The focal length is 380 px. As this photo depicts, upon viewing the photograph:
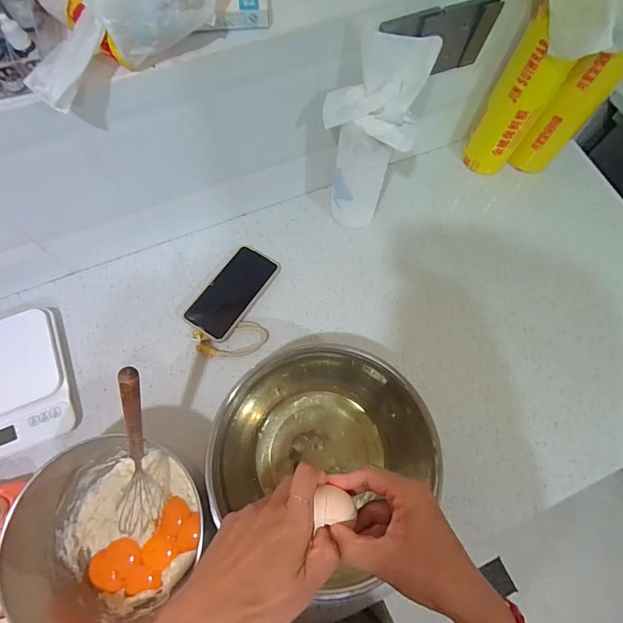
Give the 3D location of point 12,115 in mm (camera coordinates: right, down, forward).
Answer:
(-307, -201, 390)

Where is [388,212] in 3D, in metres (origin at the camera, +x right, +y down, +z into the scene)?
(0.143, -0.183, 0.704)

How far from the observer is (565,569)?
4.024ft

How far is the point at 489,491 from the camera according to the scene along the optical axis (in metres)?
0.549

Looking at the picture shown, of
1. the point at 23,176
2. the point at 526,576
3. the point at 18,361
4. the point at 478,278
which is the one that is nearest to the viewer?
the point at 23,176

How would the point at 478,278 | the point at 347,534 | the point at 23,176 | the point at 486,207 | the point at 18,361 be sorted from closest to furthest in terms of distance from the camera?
the point at 347,534 → the point at 23,176 → the point at 18,361 → the point at 478,278 → the point at 486,207

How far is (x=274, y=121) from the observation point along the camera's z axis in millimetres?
526

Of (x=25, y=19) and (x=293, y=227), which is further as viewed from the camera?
(x=293, y=227)

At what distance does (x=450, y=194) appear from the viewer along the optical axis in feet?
2.384

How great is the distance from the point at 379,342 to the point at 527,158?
47.8cm

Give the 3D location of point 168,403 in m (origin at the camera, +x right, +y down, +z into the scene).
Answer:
(-0.218, 0.140, 0.577)

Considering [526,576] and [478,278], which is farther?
[526,576]

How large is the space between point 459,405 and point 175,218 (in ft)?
1.807

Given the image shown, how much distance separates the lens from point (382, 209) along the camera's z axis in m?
0.707

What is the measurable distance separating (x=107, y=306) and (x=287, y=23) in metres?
0.484

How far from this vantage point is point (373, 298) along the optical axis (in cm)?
64.3

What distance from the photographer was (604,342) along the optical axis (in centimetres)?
63.2

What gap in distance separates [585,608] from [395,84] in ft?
5.204

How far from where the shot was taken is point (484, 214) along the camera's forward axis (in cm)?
72.6

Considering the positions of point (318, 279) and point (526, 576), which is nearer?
point (318, 279)

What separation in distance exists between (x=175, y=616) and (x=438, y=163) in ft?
2.541

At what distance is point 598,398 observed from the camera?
602 mm

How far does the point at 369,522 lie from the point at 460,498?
29.1 cm
